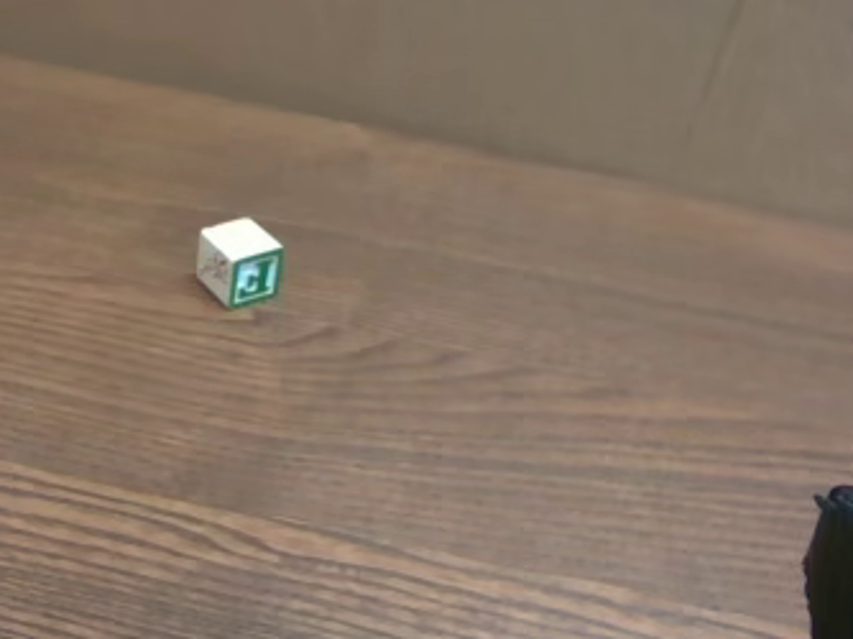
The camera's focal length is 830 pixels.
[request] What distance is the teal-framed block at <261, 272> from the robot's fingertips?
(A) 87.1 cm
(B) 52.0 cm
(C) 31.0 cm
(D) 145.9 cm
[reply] C
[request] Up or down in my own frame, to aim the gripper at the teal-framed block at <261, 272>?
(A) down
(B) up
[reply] A
